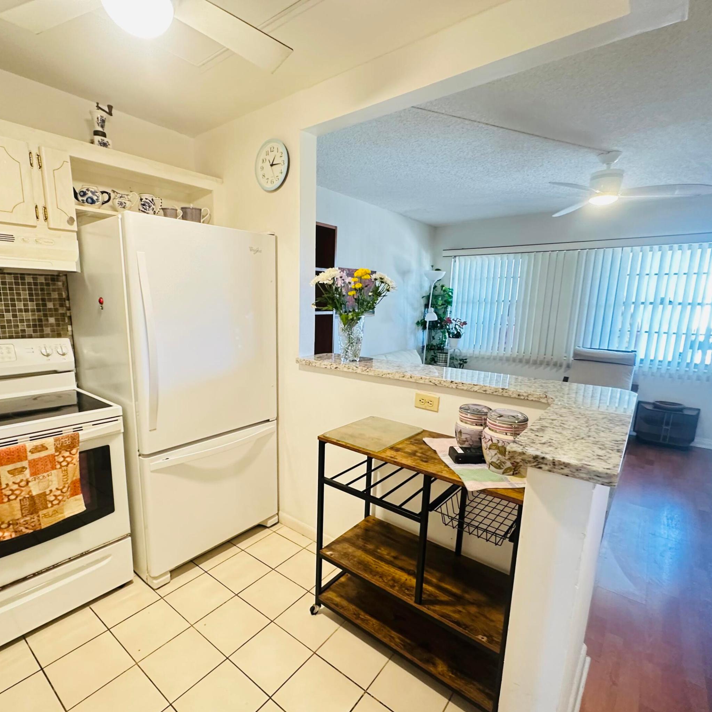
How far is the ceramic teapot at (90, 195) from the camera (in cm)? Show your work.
Edge pixels: (73, 191), (112, 197)
Physical size ≈ 19.9 cm
Size in pixels = √((112 - 73)² + (197 - 191)²) = 39 px
Focal length ≈ 400 px
Distance = focal length · physical size / size in pixels = 400 · 19.9 / 39 = 204.1 cm
